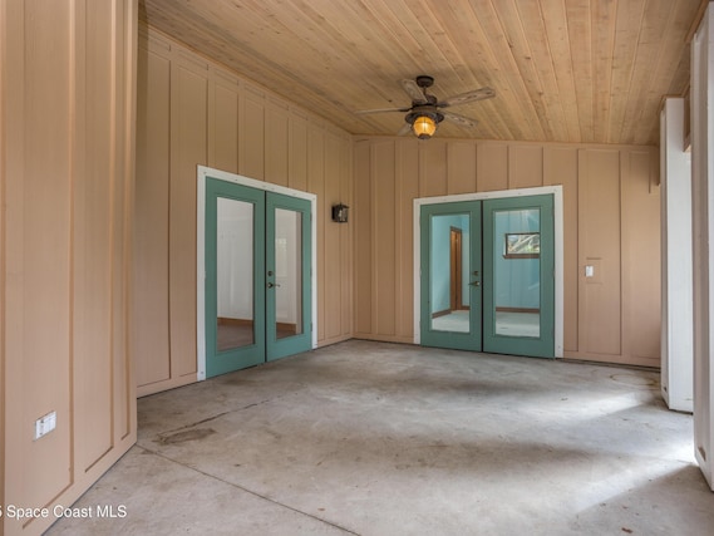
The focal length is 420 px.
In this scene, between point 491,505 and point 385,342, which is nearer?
point 491,505

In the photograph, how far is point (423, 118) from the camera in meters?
4.44

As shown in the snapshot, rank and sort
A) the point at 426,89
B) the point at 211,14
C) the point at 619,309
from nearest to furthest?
the point at 211,14 < the point at 426,89 < the point at 619,309

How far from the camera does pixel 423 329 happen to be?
7.09 metres

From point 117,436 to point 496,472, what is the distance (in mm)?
2526

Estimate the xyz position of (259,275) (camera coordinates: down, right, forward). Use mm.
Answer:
(101, -1302, 5631)

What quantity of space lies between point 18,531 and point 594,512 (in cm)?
281

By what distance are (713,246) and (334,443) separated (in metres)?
2.77

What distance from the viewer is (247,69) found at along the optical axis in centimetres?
508

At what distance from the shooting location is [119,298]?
2860 mm

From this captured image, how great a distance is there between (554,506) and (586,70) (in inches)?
142

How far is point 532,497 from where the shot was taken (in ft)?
7.94

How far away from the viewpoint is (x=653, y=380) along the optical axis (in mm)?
4932

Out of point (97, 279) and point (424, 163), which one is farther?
point (424, 163)

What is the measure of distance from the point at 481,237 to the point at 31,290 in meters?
5.75

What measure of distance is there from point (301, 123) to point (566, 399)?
5106 mm

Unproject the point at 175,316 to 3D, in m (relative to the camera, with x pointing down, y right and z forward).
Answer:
(0.53, -1.97, 4.59)

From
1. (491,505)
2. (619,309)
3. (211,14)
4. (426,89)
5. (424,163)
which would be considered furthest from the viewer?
(424,163)

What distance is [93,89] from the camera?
8.33ft

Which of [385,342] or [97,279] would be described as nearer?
[97,279]

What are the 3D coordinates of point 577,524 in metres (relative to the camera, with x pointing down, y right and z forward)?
(1.31, 1.13, 2.17)

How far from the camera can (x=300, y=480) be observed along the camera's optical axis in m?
2.64

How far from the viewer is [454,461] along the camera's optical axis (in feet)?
9.45
